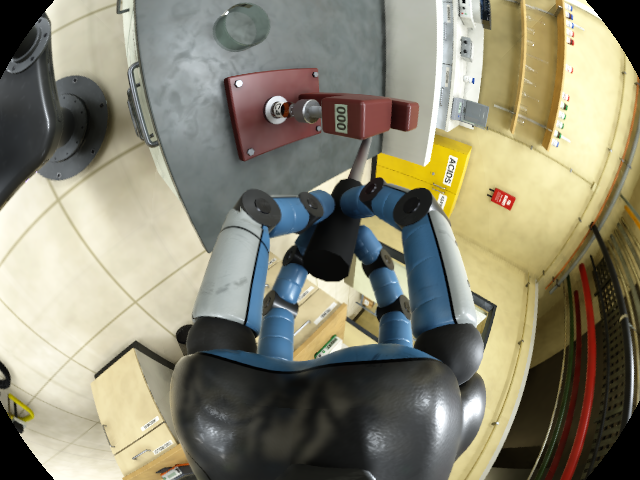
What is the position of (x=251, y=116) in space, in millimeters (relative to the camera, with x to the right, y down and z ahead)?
(-112, -203, 302)

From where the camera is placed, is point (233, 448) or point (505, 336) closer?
point (233, 448)

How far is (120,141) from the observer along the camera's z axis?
2.106ft

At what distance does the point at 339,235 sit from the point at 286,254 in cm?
4.7

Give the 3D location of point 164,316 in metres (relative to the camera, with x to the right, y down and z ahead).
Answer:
(-1.150, 0.566, 1.236)

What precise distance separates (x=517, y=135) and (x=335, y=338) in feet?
8.581

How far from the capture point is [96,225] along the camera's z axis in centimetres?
68.7

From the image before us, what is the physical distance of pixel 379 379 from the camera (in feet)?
0.082

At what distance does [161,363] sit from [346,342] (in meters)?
1.596

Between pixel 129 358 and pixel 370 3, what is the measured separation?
2.125 metres

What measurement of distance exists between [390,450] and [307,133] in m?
0.466

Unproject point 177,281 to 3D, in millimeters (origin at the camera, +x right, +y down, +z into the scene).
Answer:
(-982, 286, 1244)

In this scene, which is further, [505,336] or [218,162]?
[505,336]

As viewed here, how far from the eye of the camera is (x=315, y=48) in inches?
12.78

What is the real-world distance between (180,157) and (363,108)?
0.877 feet

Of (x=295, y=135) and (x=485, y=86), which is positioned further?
(x=485, y=86)

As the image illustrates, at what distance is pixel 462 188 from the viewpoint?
222.8 cm

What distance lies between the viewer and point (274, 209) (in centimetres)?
8.2

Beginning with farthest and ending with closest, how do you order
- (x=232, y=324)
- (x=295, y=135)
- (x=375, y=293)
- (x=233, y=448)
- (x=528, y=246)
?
(x=528, y=246), (x=295, y=135), (x=375, y=293), (x=232, y=324), (x=233, y=448)

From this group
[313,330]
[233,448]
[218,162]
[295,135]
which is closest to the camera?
[233,448]

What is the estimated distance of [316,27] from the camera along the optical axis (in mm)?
293

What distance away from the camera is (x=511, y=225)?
75.76 inches

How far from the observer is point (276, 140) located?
1.194 ft
